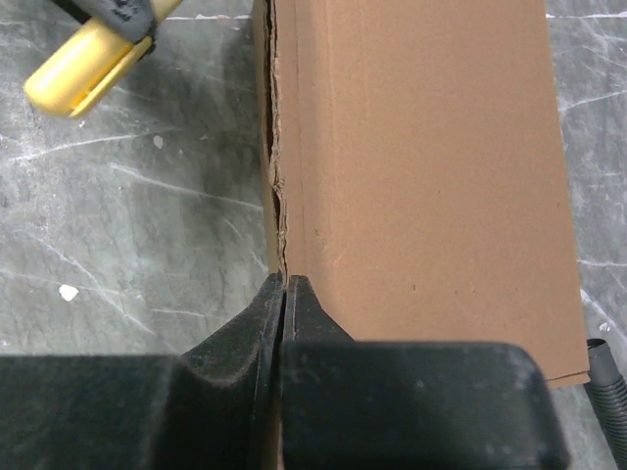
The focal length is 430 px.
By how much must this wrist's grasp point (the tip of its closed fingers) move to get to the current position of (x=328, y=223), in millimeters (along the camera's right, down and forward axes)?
(16, -24, 61)

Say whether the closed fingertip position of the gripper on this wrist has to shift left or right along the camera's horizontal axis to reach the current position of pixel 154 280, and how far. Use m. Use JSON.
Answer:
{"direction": "left", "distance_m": 0.090}

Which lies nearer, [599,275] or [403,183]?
[403,183]

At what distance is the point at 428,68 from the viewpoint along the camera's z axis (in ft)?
0.785

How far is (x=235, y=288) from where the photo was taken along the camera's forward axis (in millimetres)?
272

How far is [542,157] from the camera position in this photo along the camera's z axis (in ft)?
0.842

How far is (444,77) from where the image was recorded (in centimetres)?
24.1

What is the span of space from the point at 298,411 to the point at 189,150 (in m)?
0.264

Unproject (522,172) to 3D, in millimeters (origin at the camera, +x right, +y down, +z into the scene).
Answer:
(123, -37, 250)

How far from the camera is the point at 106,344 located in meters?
0.251

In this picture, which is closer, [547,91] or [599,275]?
[547,91]

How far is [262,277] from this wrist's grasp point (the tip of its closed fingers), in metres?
0.130

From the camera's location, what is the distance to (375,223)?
218mm

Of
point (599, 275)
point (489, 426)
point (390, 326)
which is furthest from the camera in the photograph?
point (599, 275)

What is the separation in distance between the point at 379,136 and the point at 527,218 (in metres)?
0.102

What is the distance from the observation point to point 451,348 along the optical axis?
34 mm

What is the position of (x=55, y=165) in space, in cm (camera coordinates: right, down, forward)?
(-15.7, -4.2, 25.4)

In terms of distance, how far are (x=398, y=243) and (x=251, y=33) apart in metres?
0.183

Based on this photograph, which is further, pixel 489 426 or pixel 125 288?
pixel 125 288

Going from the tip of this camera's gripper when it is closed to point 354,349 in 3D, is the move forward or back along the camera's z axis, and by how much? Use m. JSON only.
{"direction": "back", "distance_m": 0.115}

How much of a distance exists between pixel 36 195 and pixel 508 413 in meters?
0.286

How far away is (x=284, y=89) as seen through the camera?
8.25 inches

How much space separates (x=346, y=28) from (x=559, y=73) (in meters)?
0.226

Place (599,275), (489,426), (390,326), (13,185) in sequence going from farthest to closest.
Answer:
(599,275), (13,185), (390,326), (489,426)

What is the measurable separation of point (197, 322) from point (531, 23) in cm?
28.2

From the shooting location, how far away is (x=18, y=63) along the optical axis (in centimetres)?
25.5

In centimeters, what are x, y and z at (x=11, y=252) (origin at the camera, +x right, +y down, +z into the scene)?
(-17.7, 1.0, 24.4)
